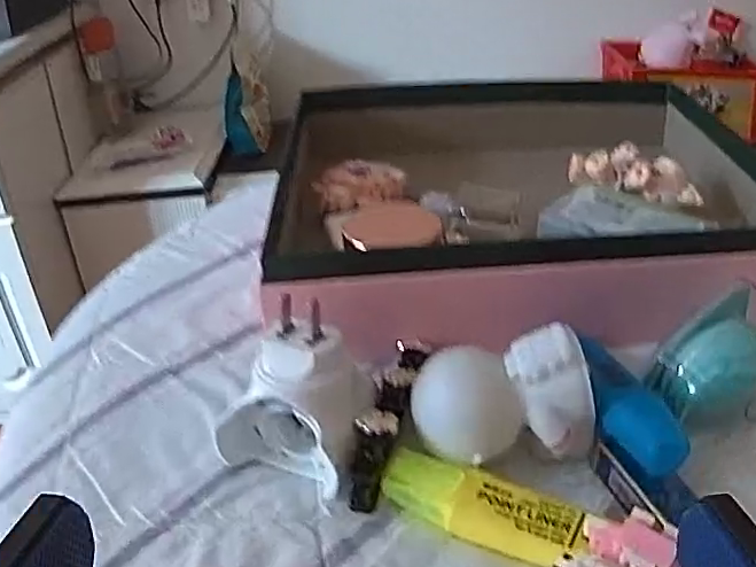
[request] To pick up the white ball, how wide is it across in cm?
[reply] 3.8
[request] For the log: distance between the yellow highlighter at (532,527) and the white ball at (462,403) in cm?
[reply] 5.1
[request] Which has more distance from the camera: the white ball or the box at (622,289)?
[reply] box
